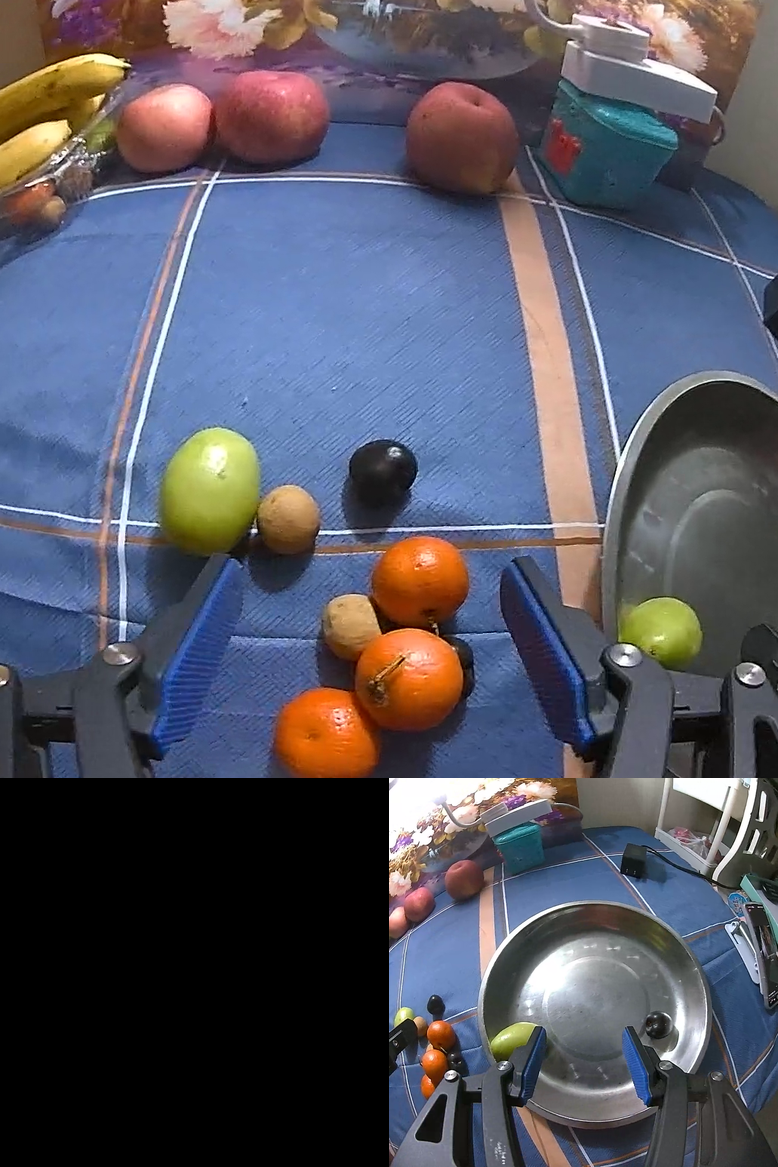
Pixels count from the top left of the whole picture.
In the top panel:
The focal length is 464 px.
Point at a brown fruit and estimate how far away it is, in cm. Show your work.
Pixel: (288, 519)
Edges: (288, 485), (288, 555)
Apparent size = 555 − 485 = 70 px
Actual size ≈ 2.7 cm
Depth = focal length × actual size / apparent size = 464 × 2.7 / 70 = 17.9 cm
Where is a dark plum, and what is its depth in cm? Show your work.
Pixel: (382, 472)
Edges: (382, 439), (382, 509)
Apparent size = 509 − 439 = 70 px
Actual size ≈ 2.9 cm
Depth = focal length × actual size / apparent size = 464 × 2.9 / 70 = 19.2 cm
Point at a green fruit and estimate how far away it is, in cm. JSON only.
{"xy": [209, 489], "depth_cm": 15.8}
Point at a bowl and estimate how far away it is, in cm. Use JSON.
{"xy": [729, 511], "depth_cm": 20.6}
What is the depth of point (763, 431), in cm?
21.0
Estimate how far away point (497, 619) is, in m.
0.18
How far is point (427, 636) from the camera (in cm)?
14.3
